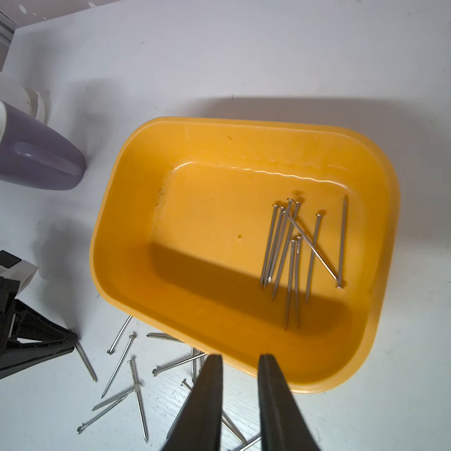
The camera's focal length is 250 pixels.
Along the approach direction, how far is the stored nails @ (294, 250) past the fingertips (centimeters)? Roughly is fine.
13 centimeters
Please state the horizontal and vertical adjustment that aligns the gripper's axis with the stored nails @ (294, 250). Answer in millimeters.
right 49 millimeters, down 35 millimeters
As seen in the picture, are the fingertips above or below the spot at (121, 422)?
above
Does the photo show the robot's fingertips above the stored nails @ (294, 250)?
no
